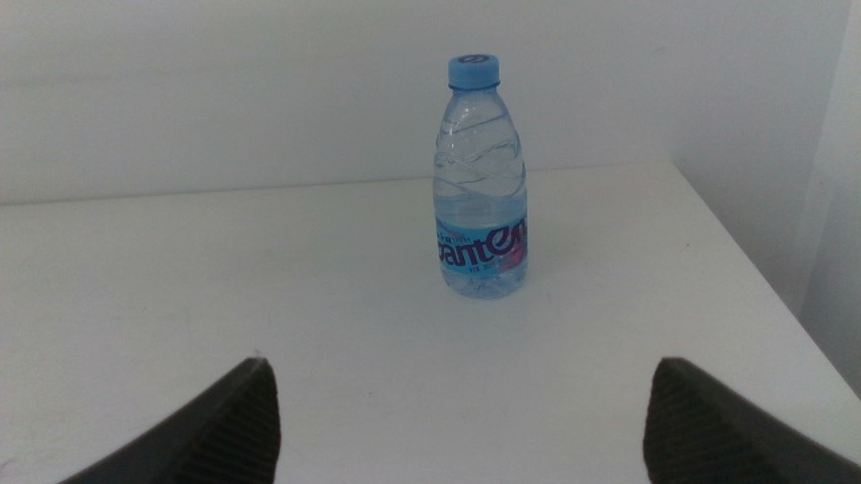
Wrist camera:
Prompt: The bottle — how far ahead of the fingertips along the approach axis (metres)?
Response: 0.282 metres

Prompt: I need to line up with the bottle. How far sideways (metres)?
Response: 0.024 metres right

